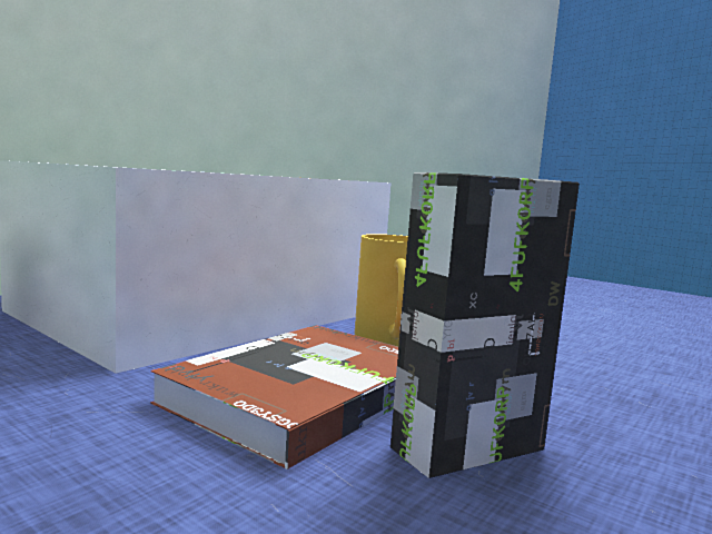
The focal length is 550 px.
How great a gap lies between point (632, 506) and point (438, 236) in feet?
0.61

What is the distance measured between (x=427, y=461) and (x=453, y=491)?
0.02 m

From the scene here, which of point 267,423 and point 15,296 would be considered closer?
point 267,423

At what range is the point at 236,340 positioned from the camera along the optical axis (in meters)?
0.55

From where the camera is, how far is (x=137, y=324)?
459 mm

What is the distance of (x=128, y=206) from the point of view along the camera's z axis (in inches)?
17.19

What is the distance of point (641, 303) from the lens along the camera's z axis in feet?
3.09

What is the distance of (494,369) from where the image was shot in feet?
1.12

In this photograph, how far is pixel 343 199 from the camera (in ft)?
2.13

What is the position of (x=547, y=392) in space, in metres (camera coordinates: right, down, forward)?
(0.124, 0.082, 0.372)

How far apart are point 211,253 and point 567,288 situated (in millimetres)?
735

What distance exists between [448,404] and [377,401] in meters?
0.09

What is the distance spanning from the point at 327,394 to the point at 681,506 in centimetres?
21.4

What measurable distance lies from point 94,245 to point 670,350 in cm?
62.3

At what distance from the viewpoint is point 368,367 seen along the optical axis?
44.0 centimetres

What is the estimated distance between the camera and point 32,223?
0.53 metres

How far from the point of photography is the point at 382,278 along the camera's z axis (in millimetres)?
545

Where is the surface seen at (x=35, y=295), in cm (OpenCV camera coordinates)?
(-32.8, 2.9, 54.3)

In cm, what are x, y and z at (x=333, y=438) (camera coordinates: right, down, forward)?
(-1.5, 11.2, 36.2)
